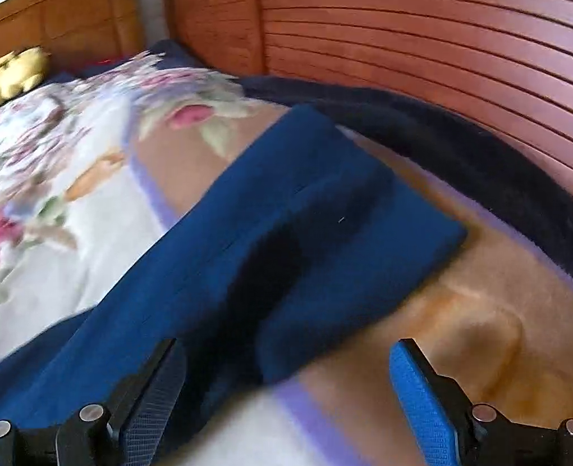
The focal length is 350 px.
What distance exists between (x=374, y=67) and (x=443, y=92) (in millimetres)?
112

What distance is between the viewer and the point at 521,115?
0.839ft

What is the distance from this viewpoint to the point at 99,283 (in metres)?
0.192

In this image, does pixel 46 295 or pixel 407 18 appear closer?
pixel 46 295

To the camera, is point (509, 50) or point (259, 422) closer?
point (259, 422)

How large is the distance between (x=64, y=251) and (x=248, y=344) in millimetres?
183

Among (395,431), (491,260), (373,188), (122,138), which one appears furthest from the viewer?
(122,138)

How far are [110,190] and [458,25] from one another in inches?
14.20

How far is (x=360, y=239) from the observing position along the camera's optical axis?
158 mm

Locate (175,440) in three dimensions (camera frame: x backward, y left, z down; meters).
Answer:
(-0.111, 0.043, 0.079)

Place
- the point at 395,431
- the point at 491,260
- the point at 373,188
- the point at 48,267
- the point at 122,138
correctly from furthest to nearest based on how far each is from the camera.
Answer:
the point at 122,138
the point at 48,267
the point at 373,188
the point at 491,260
the point at 395,431

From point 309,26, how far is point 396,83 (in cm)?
19.6

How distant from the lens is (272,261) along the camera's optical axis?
150 millimetres

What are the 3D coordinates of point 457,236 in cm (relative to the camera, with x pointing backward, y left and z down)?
(-15.0, -8.0, 0.1)

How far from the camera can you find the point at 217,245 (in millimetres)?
156

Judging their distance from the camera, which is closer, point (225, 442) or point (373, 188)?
point (225, 442)

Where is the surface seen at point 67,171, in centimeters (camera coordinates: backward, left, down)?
(-33.7, 25.1, -7.4)

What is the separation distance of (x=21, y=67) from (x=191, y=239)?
134.2cm

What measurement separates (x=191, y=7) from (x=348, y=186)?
3.504 ft

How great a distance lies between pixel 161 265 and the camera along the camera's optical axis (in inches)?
6.09

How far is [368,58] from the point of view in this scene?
0.401 m

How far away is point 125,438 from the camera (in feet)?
0.202

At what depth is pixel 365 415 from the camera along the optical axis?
10.7 cm
